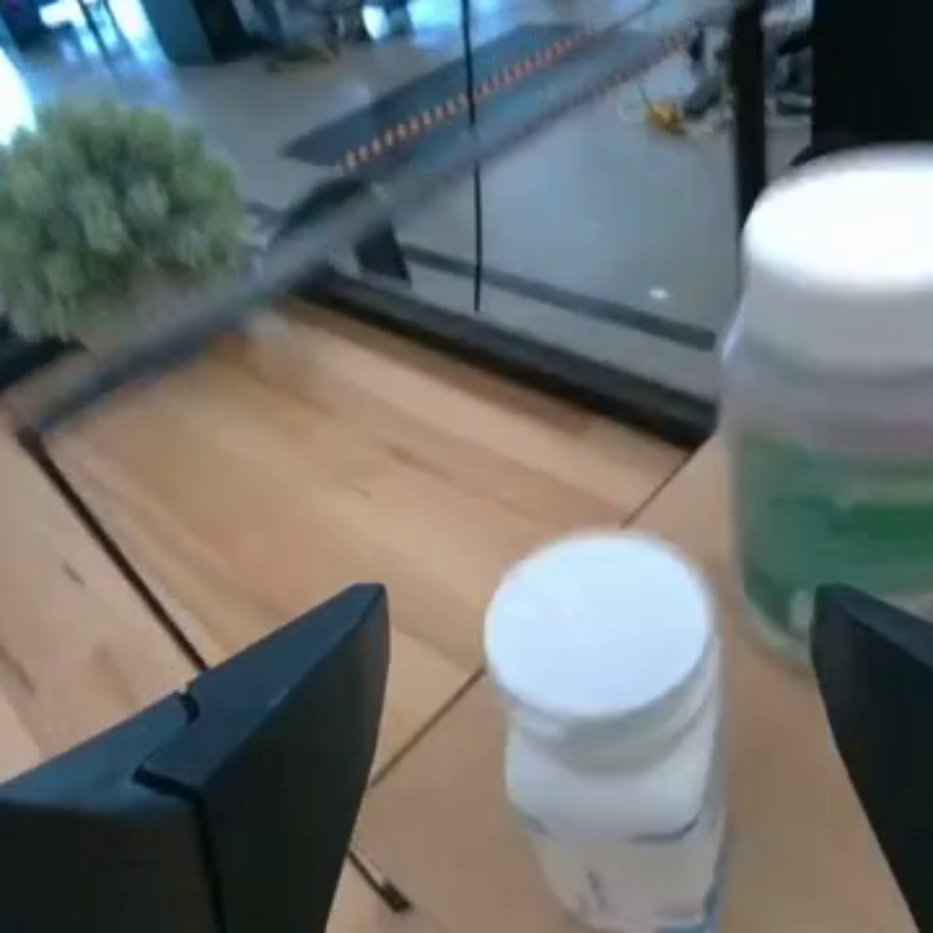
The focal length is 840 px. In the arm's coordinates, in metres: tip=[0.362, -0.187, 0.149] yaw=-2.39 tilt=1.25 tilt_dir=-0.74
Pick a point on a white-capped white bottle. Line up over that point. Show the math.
White-capped white bottle: pixel (602, 644)
Going straight down, the gripper lands at: (653, 783)
Error right in the picture ≈ -0.004 m
Error up in the picture ≈ 0.016 m
Picture right, in the arm's axes = (cos(yaw), sin(yaw)) = (cos(-2.39), sin(-2.39)) = (-0.731, -0.683)
Picture up, in the arm's axes = (-sin(yaw), cos(yaw)) = (0.683, -0.731)
Move = error right × picture right + error up × picture up = -0.004 × (-0.731, -0.683) + 0.016 × (0.683, -0.731) = (0.014, -0.009) m
Goal = tip + move = (0.362, -0.187) + (0.014, -0.009) = (0.376, -0.196) m
Distance to move = √(0.014² + (-0.009)²) = 0.017 m
Lined up before moving (within 0.02 m)? 0.017 < 0.02, so yes
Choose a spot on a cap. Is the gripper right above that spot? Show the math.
Cap: pixel (885, 234)
Going straight down, the gripper lands at: (653, 783)
Error right in the picture ≈ 0.057 m
Error up in the picture ≈ 0.073 m
Picture right, in the arm's axes = (cos(yaw), sin(yaw)) = (cos(-2.39), sin(-2.39)) = (-0.731, -0.683)
Picture up, in the arm's axes = (-sin(yaw), cos(yaw)) = (0.683, -0.731)
Move = error right × picture right + error up × picture up = 0.057 × (-0.731, -0.683) + 0.073 × (0.683, -0.731) = (0.008, -0.092) m
Goal = tip + move = (0.362, -0.187) + (0.008, -0.092) = (0.370, -0.279) m
Distance to move = √(0.008² + (-0.092)²) = 0.092 m
Lined up (within 0.02 m)? 0.092 ≥ 0.02, so no
